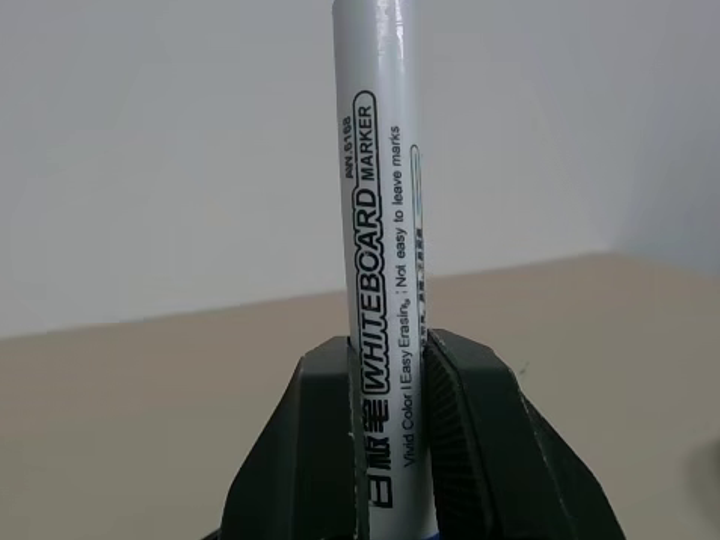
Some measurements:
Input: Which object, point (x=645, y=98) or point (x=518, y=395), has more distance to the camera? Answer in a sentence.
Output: Between point (x=645, y=98) and point (x=518, y=395), the object deeper in the scene is point (x=645, y=98).
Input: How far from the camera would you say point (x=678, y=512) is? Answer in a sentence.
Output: Looking through the camera, point (x=678, y=512) is about 31.4 centimetres away.
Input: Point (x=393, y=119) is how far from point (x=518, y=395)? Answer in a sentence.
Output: Point (x=518, y=395) and point (x=393, y=119) sit about 4.4 centimetres from each other.
